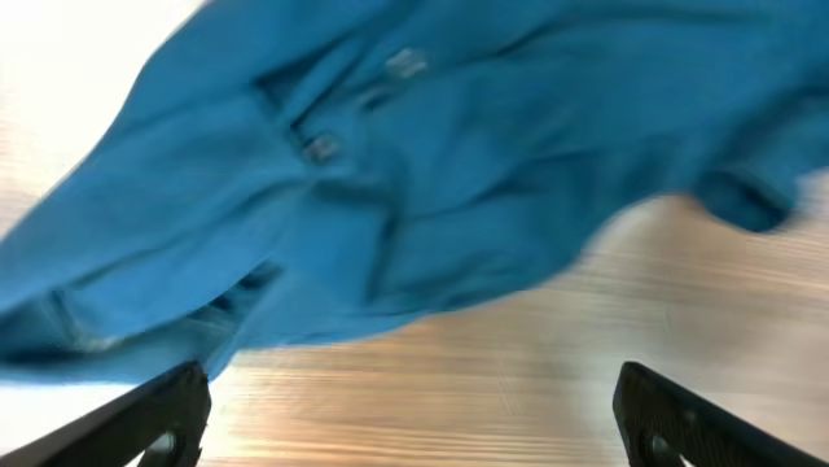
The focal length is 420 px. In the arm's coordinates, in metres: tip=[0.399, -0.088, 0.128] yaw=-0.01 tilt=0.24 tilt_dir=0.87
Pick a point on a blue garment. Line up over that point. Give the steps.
Blue garment: pixel (367, 160)
Where the gripper would land: (375, 231)
Offset right in the image ≈ -0.004 m
Offset up in the image ≈ 0.037 m
Image right, in the arm's axes = (cos(yaw), sin(yaw)) = (cos(-0.01), sin(-0.01)) = (1.000, -0.010)
Image up, in the arm's axes = (-sin(yaw), cos(yaw)) = (0.010, 1.000)
Move = offset right × image right + offset up × image up = -0.004 × (1.000, -0.010) + 0.037 × (0.010, 1.000) = (-0.004, 0.037) m
Target = tip + move = (0.399, -0.088) + (-0.004, 0.037) = (0.395, -0.051) m
Distance to move = √((-0.004)² + 0.037²) = 0.037 m
Lined up before moving (within 0.02 m)? 0.037 ≥ 0.02, so no
